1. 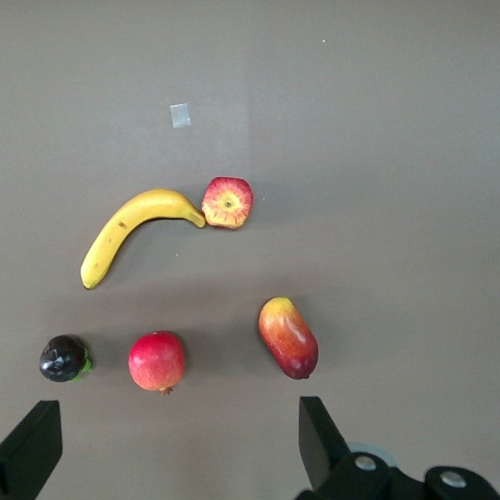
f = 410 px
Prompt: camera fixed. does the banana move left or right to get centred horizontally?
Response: right

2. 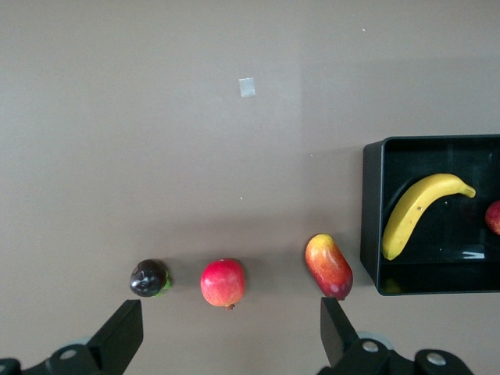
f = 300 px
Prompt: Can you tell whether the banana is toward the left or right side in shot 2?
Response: right

